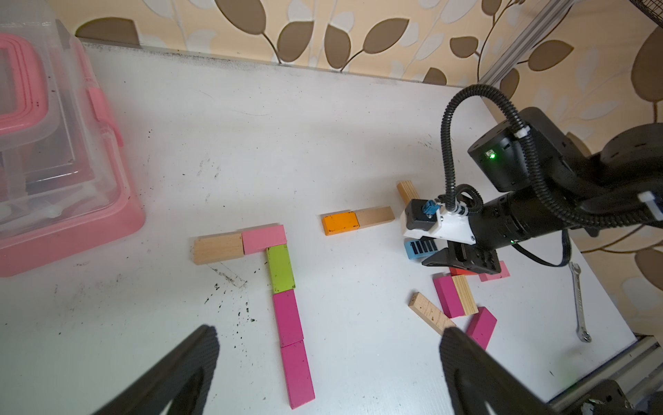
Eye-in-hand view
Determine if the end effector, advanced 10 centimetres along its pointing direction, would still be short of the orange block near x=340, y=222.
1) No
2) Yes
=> 2
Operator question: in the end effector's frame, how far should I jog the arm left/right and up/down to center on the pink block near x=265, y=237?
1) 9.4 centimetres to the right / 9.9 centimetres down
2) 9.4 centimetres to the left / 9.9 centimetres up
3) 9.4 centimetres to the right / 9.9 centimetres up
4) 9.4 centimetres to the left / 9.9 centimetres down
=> 4
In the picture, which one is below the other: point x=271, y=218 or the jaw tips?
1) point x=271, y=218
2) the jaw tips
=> 2
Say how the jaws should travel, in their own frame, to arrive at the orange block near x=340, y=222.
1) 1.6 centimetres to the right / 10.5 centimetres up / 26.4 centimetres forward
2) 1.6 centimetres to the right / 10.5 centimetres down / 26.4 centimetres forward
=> 2
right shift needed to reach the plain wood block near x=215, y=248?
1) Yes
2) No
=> 2
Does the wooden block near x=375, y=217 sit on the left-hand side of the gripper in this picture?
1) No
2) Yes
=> 1
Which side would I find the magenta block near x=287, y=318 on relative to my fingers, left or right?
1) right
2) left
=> 2
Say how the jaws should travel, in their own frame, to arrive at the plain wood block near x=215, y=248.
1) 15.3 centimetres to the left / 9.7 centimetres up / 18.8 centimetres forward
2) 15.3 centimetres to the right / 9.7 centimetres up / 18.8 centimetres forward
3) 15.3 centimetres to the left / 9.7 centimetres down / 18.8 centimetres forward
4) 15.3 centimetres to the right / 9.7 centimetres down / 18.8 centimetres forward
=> 3
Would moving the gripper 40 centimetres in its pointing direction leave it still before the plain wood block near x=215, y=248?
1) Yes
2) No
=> 2
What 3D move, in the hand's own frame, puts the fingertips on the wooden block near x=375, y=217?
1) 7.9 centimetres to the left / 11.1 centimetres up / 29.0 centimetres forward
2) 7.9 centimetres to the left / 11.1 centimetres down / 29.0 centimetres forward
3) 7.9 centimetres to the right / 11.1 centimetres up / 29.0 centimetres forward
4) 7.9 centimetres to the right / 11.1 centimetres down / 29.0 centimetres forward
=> 4
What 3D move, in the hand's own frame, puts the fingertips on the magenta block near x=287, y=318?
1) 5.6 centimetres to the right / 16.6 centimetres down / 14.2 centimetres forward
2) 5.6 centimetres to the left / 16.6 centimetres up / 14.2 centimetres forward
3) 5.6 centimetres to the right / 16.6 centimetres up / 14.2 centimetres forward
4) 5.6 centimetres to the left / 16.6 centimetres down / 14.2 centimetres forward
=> 4
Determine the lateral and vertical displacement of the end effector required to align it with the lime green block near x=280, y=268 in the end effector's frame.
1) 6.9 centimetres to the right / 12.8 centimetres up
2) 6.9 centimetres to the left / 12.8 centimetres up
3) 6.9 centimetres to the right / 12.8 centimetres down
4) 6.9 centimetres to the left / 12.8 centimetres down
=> 4
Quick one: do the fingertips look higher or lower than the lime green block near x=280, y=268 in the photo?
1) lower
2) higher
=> 1
